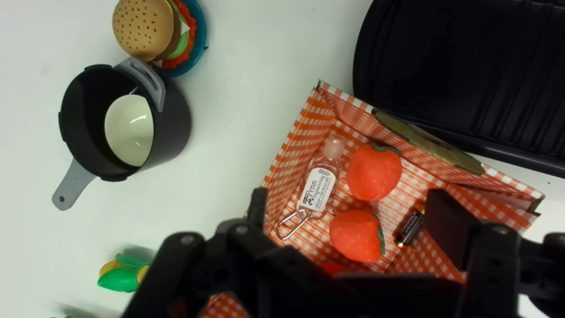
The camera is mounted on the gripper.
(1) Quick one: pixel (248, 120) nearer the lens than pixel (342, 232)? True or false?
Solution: false
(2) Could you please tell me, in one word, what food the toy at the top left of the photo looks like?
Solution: Burger
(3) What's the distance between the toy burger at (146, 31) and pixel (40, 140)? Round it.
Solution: 26 cm
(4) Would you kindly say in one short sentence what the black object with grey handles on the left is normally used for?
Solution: It is normally used for cooking food.
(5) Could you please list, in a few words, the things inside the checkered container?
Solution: Red toy fruits, a small clear bottle with a clip, and a battery
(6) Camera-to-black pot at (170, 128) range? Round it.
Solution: 34 cm
